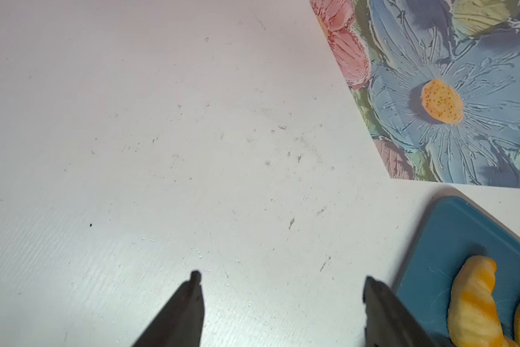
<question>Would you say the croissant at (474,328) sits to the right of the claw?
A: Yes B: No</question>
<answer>A</answer>
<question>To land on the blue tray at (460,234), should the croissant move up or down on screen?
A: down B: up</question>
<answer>B</answer>
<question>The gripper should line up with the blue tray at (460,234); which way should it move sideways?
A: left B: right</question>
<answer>B</answer>
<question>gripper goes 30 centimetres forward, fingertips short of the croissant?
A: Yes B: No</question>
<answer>B</answer>
